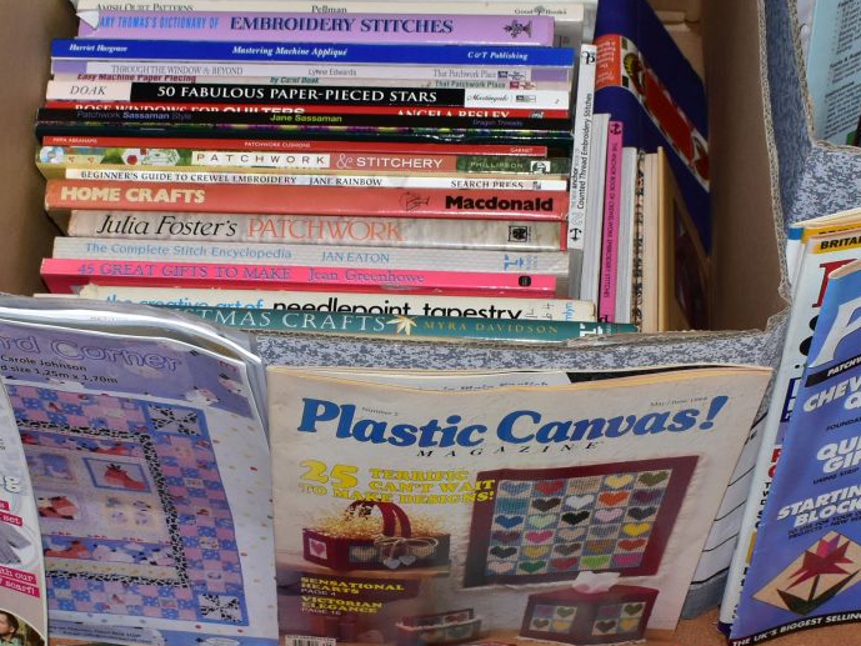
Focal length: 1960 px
the book spine located at 295,160 distance to camera (m) = 0.985
range the book spine located at 295,160 to the spot at pixel 627,303 (m) = 0.185
the spot at pixel 198,118 depth estimate (m) = 0.996
the spot at pixel 61,367 depth (from camera) (m) = 0.901
the spot at pixel 371,411 z-depth (m) = 0.883
the spot at pixel 627,303 observed depth (m) = 1.011
